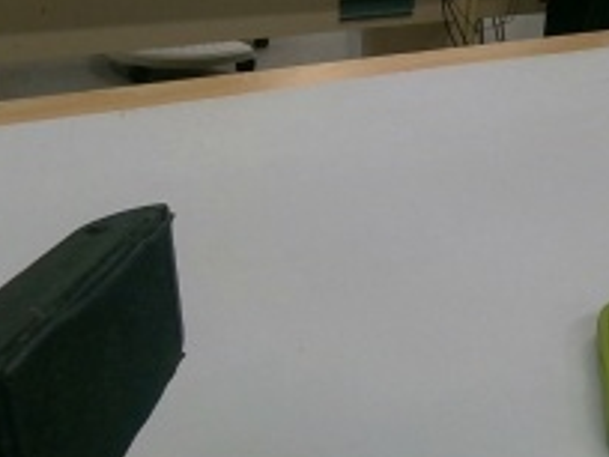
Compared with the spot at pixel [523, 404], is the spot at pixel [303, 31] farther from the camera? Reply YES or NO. YES
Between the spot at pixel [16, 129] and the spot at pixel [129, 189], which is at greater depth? the spot at pixel [16, 129]
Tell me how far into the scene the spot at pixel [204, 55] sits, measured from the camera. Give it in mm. 2064 mm
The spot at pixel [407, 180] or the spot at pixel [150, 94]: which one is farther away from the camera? the spot at pixel [150, 94]
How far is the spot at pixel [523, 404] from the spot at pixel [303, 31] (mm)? 1453 mm
